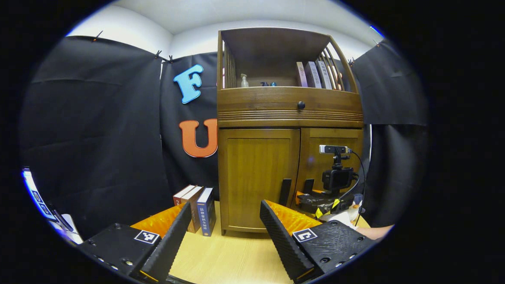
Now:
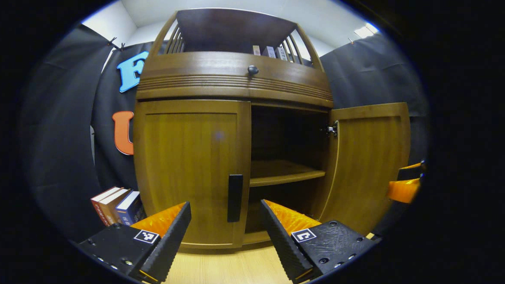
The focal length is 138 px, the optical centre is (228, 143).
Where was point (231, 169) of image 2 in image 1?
[285, 176]
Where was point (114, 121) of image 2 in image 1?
[181, 129]
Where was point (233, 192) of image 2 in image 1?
[284, 190]
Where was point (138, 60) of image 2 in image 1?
[193, 73]
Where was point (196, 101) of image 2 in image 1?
[262, 131]
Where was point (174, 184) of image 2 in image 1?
[246, 184]
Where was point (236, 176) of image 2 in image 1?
[287, 180]
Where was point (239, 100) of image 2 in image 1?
[292, 129]
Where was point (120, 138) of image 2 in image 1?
[188, 143]
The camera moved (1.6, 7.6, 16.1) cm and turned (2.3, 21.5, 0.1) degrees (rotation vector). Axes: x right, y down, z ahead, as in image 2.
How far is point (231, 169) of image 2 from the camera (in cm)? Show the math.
Match in image 1: (285, 176)
Lens distortion: too large to triangulate
Depth: about 30.7 cm
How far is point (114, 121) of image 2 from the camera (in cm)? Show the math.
Match in image 1: (181, 129)
Lens distortion: too large to triangulate
Depth: about 64.5 cm
